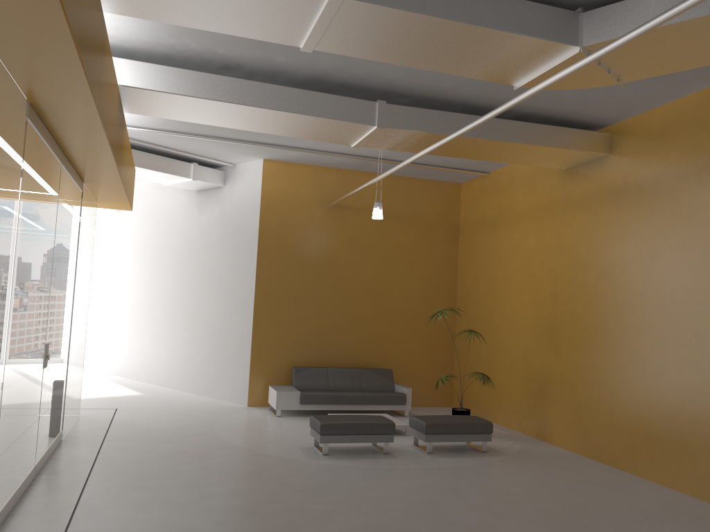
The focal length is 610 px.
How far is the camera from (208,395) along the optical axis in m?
11.8

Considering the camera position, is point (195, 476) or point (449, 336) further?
point (449, 336)

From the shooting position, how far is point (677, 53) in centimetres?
514

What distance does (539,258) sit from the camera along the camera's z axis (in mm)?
9688

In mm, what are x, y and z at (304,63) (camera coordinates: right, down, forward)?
(-553, -2230, 6761)

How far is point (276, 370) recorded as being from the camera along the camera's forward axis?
11.2m

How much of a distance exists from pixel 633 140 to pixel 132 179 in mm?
7355

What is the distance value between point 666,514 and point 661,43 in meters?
4.38

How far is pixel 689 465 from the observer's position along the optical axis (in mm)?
6720

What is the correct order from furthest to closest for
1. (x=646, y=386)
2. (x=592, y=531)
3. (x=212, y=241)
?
1. (x=212, y=241)
2. (x=646, y=386)
3. (x=592, y=531)

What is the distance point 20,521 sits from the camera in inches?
193

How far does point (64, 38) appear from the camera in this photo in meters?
3.51

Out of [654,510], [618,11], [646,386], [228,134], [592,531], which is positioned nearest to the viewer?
[618,11]

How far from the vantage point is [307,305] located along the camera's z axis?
11.4 m

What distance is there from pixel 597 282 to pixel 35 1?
7371 mm

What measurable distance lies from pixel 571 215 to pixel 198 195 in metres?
7.39

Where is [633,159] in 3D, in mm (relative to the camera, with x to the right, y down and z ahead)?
(3565, -1363, 7874)

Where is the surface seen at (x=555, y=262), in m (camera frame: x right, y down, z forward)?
(3.03, -0.06, 9.28)

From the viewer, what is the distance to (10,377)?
4.82 meters

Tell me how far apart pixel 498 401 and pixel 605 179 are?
13.9 feet

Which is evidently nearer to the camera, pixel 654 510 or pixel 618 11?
pixel 618 11

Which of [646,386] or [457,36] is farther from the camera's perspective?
[646,386]

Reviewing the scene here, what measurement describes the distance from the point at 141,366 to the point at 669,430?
34.8ft
